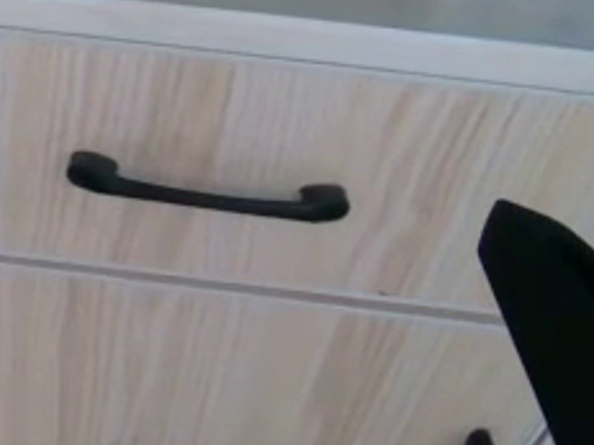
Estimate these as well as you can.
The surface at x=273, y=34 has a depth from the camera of thirty-seven centimetres.
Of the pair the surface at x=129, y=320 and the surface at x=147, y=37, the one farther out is the surface at x=129, y=320.
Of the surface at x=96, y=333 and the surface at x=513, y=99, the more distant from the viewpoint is the surface at x=96, y=333.
